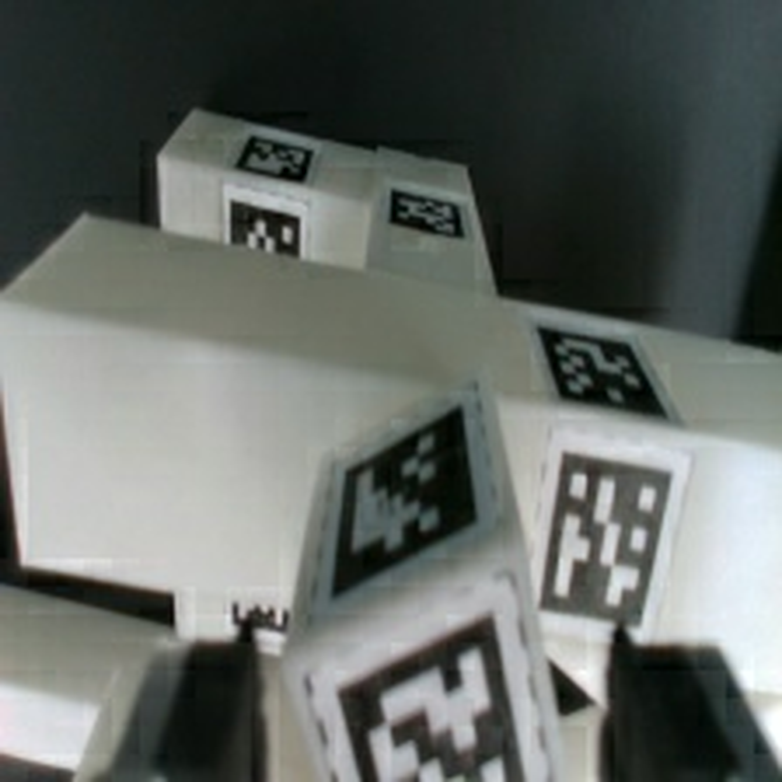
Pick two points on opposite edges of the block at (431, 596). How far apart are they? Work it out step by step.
Physical size ≈ 2.9 cm
Edges: (296, 622), (529, 578)
Size in pixels = sqrt((529 - 296)^2 + (622 - 578)^2) = 237 px
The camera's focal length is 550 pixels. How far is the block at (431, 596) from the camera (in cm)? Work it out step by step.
Depth = focal length * physical size / size in pixels = 550 * 2.9 / 237 = 6.7 cm
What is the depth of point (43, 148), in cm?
18.4
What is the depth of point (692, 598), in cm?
10.4
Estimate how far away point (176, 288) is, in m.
0.10
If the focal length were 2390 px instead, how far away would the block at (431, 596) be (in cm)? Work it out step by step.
Depth = focal length * physical size / size in pixels = 2390 * 2.9 / 237 = 29.2 cm
